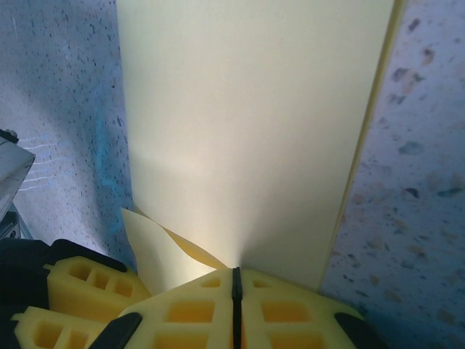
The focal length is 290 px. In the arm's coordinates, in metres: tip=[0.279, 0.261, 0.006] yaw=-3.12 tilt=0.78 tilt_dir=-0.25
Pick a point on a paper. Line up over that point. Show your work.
Paper: pixel (248, 91)
Spot straight below the gripper: (242, 279)
Offset right in the image ≈ 0.003 m
Offset up in the image ≈ 0.060 m
Image right, in the arm's axes = (cos(yaw), sin(yaw)) = (cos(-3.12), sin(-3.12)) = (-1.000, -0.022)
Image up, in the arm's axes = (-sin(yaw), cos(yaw)) = (0.022, -1.000)
Move = offset right * image right + offset up * image up = 0.003 * (-1.000, -0.022) + 0.060 * (0.022, -1.000) = (-0.002, -0.060) m
Target = tip + move = (0.279, 0.261) + (-0.002, -0.060) = (0.277, 0.201) m
Distance to move = sqrt((-0.002)^2 + (-0.060)^2) = 0.060 m
Already lined up (within 0.02 m)? 0.060 >= 0.02, so no
